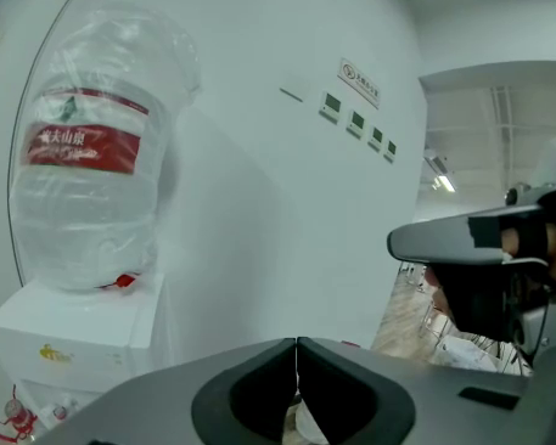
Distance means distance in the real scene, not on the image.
### What's the distance between the point at x=217, y=95 and the point at x=321, y=293?
That's roughly 73 centimetres.

### Estimate how far from the lens the point at x=321, y=293 is.
It's about 66 centimetres away.

### Judging from the image, how far is the point at x=146, y=252 from the point at x=377, y=169?
About 84 centimetres.

### Kindly provide the distance between the point at x=178, y=223 and the point at x=177, y=251.
My estimate is 7 centimetres.

### In this picture, how far from the camera is the point at x=177, y=251?
I'd say 44 centimetres.

